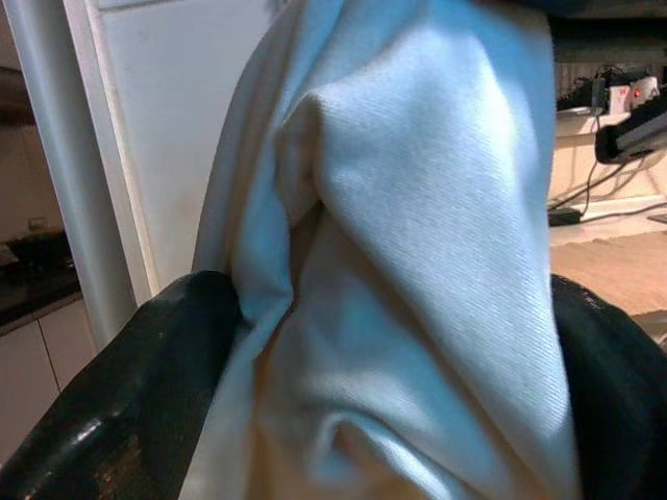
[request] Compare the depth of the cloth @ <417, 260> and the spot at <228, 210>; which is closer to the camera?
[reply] the cloth @ <417, 260>
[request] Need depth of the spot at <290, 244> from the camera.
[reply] 81 millimetres
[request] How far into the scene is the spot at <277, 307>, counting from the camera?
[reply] 83 millimetres
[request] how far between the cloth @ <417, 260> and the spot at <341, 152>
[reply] 20 millimetres
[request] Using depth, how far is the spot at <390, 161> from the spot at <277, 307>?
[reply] 36 millimetres
